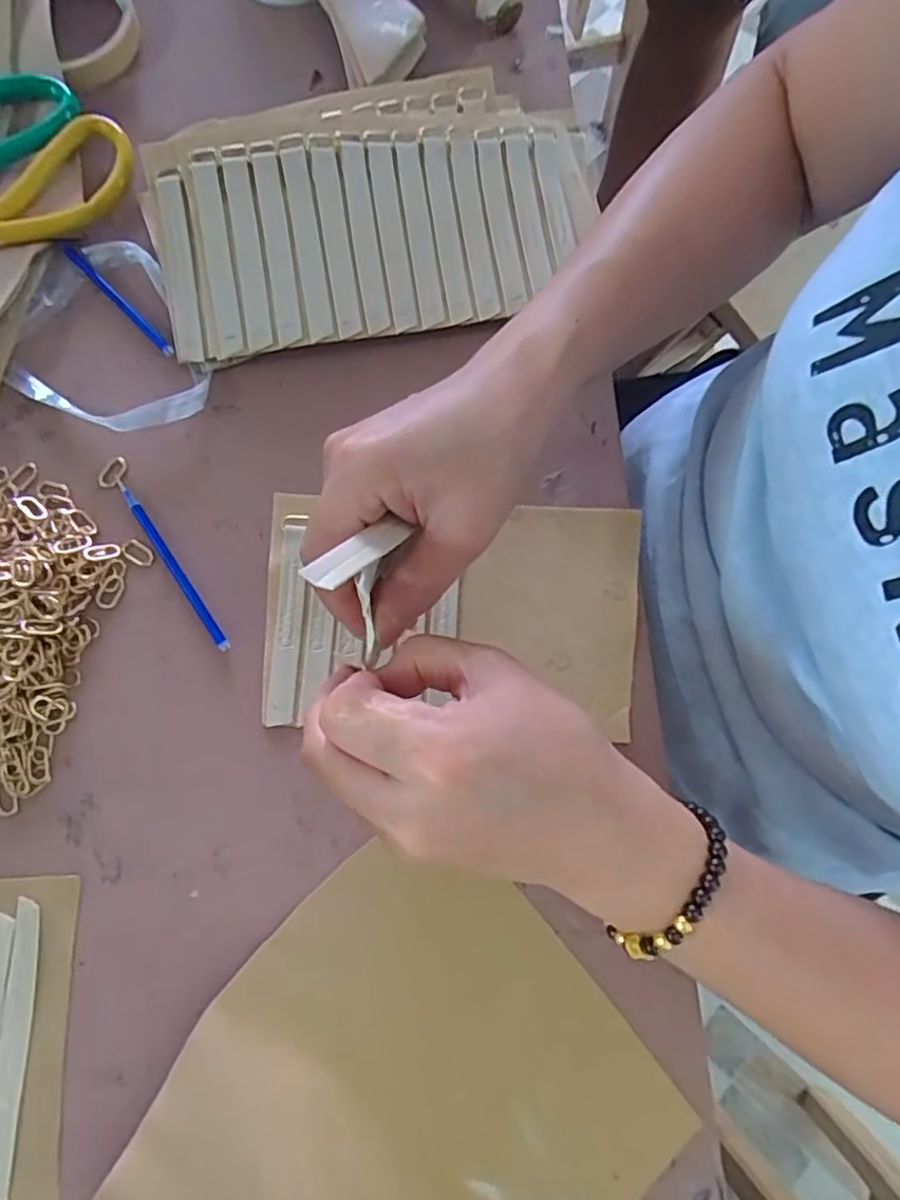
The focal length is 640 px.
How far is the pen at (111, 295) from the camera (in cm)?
35.7
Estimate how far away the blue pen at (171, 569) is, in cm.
32.5
